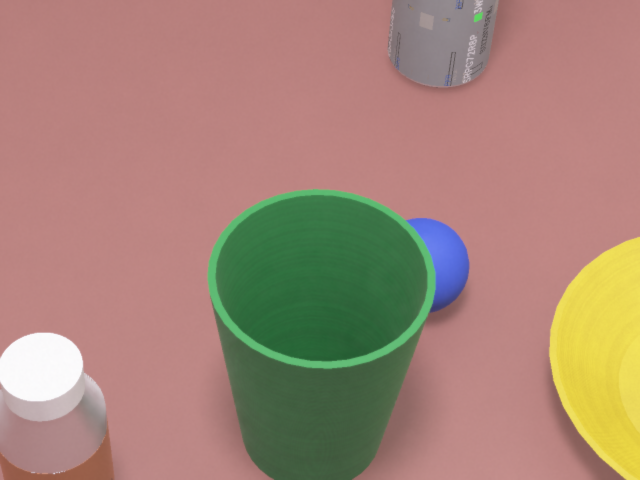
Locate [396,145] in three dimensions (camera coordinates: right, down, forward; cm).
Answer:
(3.8, -4.7, 75.6)

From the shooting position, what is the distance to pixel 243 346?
0.55m

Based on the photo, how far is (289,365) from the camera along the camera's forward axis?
541mm

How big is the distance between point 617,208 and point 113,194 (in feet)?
0.80

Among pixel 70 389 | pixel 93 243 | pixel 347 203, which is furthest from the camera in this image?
pixel 93 243

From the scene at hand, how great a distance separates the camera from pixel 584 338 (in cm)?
66.5

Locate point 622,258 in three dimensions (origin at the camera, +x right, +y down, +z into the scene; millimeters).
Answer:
(136, 8, 686)

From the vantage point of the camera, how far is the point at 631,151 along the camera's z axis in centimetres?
76.0

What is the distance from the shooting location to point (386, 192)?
0.74 metres

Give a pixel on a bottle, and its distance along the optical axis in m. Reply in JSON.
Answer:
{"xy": [51, 414], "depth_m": 0.546}

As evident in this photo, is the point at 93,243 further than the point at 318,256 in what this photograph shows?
Yes

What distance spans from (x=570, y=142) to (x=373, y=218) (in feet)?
0.67

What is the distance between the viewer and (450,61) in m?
0.76

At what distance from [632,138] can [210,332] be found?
0.24m

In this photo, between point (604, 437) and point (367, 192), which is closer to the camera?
point (604, 437)

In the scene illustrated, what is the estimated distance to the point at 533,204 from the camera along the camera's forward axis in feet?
2.41

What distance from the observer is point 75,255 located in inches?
27.69

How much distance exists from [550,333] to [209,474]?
158mm
